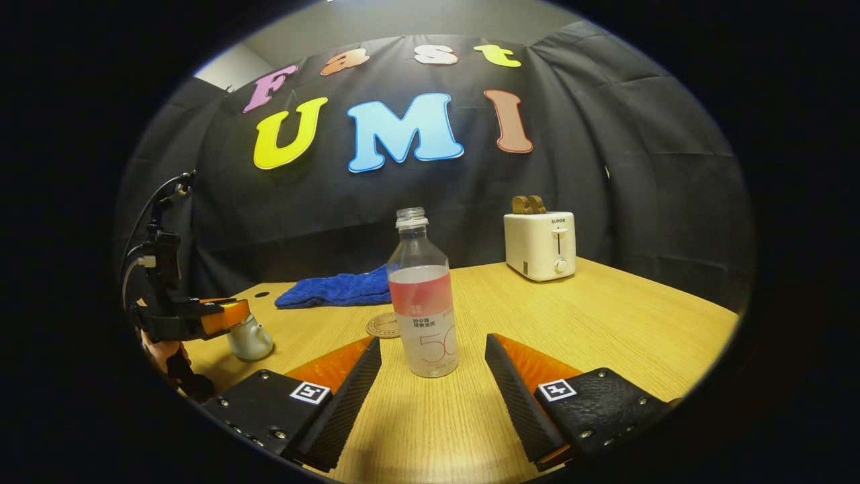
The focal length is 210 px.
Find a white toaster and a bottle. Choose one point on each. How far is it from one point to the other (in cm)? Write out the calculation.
White toaster: pixel (539, 234), depth ≈ 39.2 cm
Bottle: pixel (419, 274), depth ≈ 16.7 cm
Gap in the image plane ≈ 23.2 cm
Depth gap = 39.2 − 16.7 = 22.5 cm
Straight-line distance = √(gap in the image plane² + depth gap²) = √(23.2² + 22.5²) = 32.3 cm
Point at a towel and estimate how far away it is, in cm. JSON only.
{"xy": [347, 290], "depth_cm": 46.5}
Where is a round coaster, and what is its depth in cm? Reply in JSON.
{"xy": [383, 323], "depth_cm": 33.0}
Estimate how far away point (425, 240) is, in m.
0.183
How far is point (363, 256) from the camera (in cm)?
65.4
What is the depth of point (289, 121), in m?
0.548
